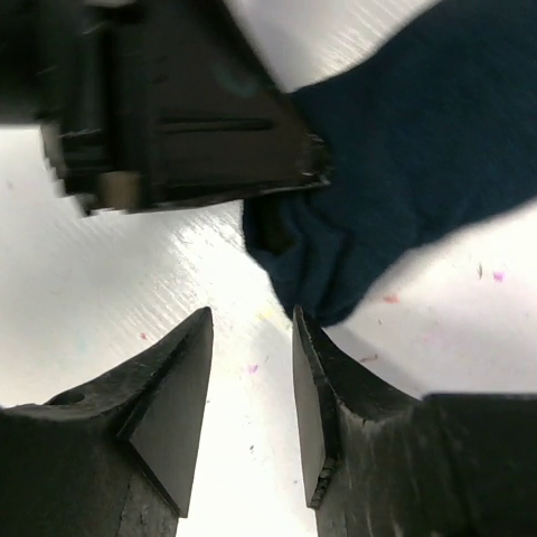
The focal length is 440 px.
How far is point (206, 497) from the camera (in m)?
0.212
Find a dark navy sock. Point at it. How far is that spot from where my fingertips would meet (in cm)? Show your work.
Where the fingertips would meet: at (250, 320), depth ~ 14.9 cm
Dark navy sock: at (482, 106), depth ~ 15.6 cm
Forward = object depth - fingertip depth = 15.6 - 14.9 = 0.7 cm
Right of the fingertips ~ 8.3 cm
Down from the fingertips ~ -7.5 cm
Distance = sqrt(forward**2 + right**2 + down**2) = sqrt(0.7**2 + 8.3**2 + (-7.5)**2) = 11.2 cm
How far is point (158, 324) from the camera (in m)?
0.212
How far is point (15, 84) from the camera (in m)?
0.101
